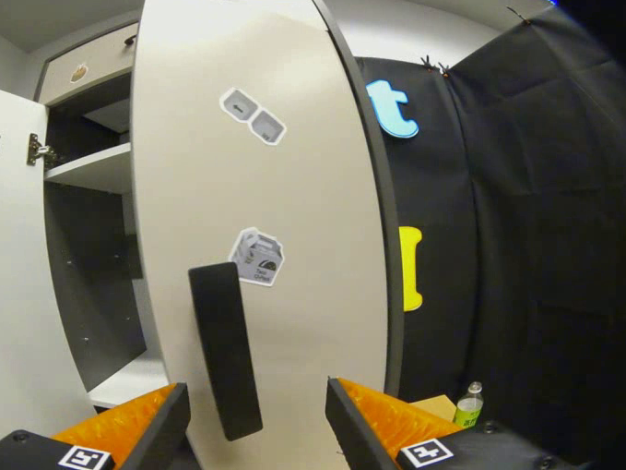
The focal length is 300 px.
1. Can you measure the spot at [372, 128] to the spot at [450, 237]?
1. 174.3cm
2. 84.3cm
2
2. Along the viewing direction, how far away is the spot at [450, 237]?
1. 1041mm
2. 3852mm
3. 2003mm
1
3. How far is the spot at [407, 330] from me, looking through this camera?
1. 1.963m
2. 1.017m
2
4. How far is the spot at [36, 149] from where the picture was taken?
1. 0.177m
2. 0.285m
2
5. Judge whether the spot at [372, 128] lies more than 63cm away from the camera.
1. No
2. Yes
1
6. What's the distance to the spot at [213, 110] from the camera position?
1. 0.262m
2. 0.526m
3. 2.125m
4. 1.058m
1
